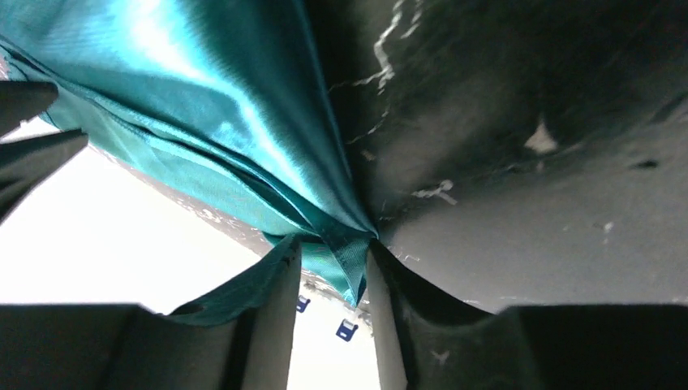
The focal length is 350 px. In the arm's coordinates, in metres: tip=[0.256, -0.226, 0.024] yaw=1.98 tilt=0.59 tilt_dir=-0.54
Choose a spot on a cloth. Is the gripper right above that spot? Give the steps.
Cloth: pixel (187, 76)
Going straight down, the gripper lands at: (332, 240)
Gap right in the image ≈ -0.048 m
Gap up in the image ≈ 0.068 m
Image right, in the arm's axes = (cos(yaw), sin(yaw)) = (cos(1.98), sin(1.98)) = (-0.398, 0.917)
Image up, in the arm's axes = (-sin(yaw), cos(yaw)) = (-0.917, -0.398)
Move = gap right * image right + gap up * image up = -0.048 * (-0.398, 0.917) + 0.068 * (-0.917, -0.398) = (-0.043, -0.071) m
New position = tip + move = (0.256, -0.226) + (-0.043, -0.071) = (0.213, -0.297) m
Length of the move = sqrt((-0.043)^2 + (-0.071)^2) = 0.083 m
Lined up (within 0.02 m)? 0.083 >= 0.02, so no
